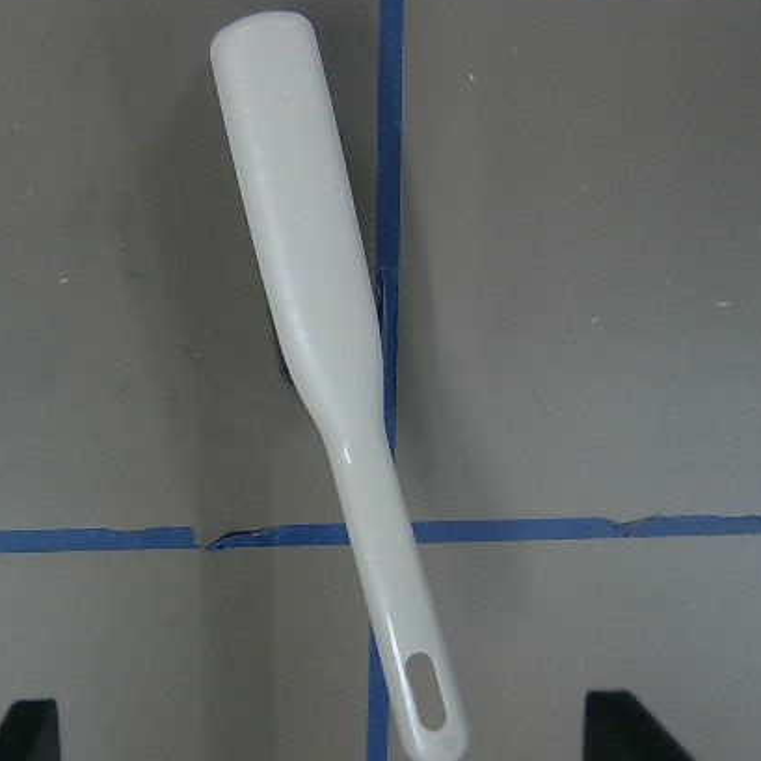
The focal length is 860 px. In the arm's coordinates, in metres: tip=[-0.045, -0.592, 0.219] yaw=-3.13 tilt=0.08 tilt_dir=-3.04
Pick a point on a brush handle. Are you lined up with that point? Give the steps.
Brush handle: at (276, 105)
Spot straight below the gripper: (244, 494)
Gap right in the image ≈ 0.011 m
Gap up in the image ≈ 0.152 m
Image right, in the arm's axes = (cos(yaw), sin(yaw)) = (cos(-3.13), sin(-3.13)) = (-1.000, -0.012)
Image up, in the arm's axes = (-sin(yaw), cos(yaw)) = (0.012, -1.000)
Move = gap right × image right + gap up × image up = 0.011 × (-1.000, -0.012) + 0.152 × (0.012, -1.000) = (-0.009, -0.152) m
Target = tip + move = (-0.045, -0.592) + (-0.009, -0.152) = (-0.054, -0.744) m
Distance to move = √((-0.009)² + (-0.152)²) = 0.152 m
Lined up (within 0.02 m)? 0.152 ≥ 0.02, so no
